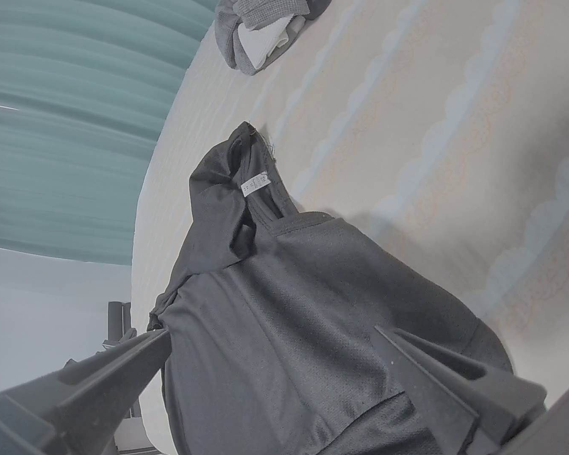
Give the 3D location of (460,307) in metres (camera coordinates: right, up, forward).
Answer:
(0.087, -0.039, 0.088)

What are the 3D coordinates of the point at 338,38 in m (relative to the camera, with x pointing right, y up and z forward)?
(0.059, 0.190, 0.176)

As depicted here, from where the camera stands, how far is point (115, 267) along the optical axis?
2.118 metres

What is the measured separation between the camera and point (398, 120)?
0.132 metres

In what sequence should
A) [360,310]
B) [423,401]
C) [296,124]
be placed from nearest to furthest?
[423,401] < [360,310] < [296,124]

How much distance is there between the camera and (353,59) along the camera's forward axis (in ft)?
0.534

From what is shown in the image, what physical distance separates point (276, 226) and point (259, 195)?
5.1 cm

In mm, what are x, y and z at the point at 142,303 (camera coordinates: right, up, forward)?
(-525, -290, 694)

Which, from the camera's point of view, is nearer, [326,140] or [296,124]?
[326,140]

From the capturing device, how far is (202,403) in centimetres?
25.5

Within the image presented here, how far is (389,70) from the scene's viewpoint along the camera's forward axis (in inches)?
5.38

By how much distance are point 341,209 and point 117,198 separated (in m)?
2.067

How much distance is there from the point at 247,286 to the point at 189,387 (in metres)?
0.255

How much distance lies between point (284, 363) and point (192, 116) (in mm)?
614

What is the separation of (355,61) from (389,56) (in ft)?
0.111

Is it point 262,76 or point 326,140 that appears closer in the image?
point 326,140

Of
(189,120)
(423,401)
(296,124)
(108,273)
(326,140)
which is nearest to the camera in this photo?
(423,401)

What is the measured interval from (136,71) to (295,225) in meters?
1.560

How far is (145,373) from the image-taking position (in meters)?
0.066

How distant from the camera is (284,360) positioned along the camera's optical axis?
0.154 meters

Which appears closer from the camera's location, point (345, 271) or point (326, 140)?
point (345, 271)

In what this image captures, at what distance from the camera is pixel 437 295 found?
97mm

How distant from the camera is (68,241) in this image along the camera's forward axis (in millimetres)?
1618
